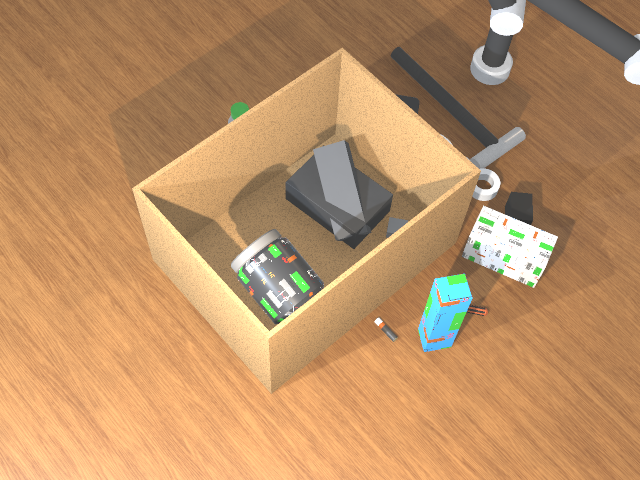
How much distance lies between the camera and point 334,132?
1.559 m

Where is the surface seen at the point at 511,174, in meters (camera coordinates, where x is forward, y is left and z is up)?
(1.540, -0.334, 0.114)

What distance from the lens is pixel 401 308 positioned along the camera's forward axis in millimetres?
1411

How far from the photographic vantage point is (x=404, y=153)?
1.411 m

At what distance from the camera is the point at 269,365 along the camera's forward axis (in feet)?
4.040

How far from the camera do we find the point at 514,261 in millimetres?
1397

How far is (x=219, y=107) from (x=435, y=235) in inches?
19.21

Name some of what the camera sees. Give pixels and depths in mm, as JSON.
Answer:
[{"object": "block", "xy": [520, 207], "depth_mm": 1454}]

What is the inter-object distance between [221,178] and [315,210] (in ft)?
0.546

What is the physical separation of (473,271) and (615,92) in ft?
1.564

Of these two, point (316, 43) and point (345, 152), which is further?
point (316, 43)

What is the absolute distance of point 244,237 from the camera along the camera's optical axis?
4.792 feet

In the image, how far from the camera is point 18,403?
4.322 feet

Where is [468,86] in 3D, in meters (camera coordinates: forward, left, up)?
(1.630, -0.274, 0.283)

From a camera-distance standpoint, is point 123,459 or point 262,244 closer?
point 262,244

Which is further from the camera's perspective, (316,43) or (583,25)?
(316,43)

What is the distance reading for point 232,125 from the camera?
1303mm

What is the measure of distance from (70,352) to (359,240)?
0.489 meters
